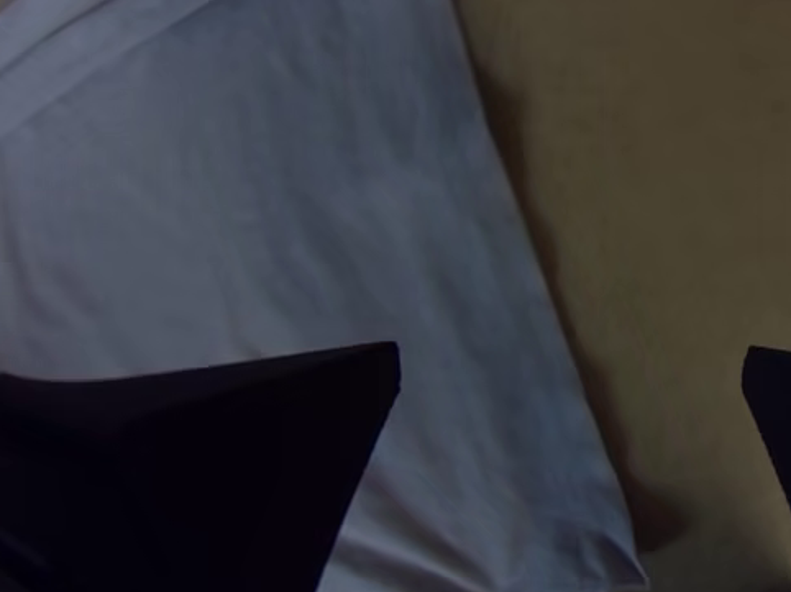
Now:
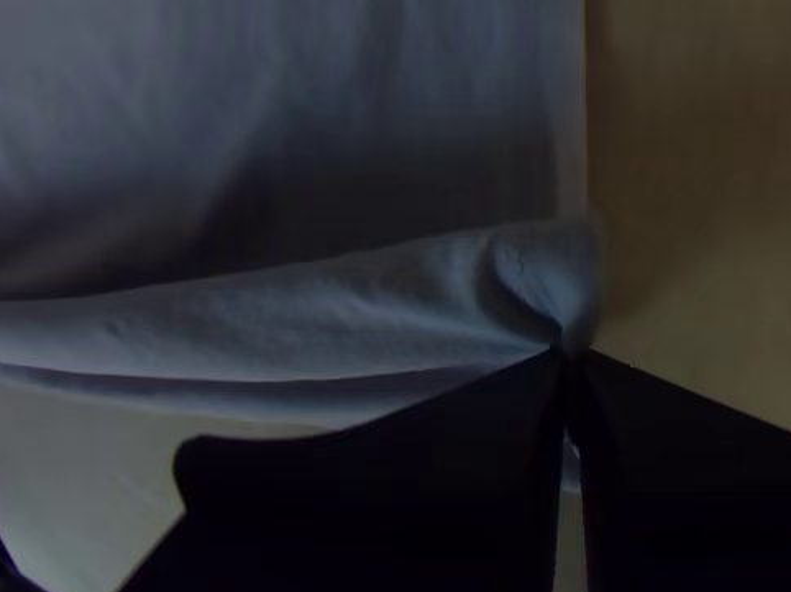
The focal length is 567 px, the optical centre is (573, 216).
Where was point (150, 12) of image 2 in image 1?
[174, 150]
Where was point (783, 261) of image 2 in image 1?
[665, 204]
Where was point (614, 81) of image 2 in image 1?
[504, 115]
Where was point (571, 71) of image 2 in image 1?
[474, 117]
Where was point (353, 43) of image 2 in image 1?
[328, 137]
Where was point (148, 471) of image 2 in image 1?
hidden
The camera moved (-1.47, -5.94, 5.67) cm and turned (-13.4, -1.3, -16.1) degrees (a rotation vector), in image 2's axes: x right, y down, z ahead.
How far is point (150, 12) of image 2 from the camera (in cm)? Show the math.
Match in image 1: (174, 150)
Lens distortion: too large to triangulate
Depth ≈ 14.3 cm
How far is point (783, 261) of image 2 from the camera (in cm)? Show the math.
Match in image 1: (665, 204)
Lens distortion: too large to triangulate
Depth ≈ 16.4 cm
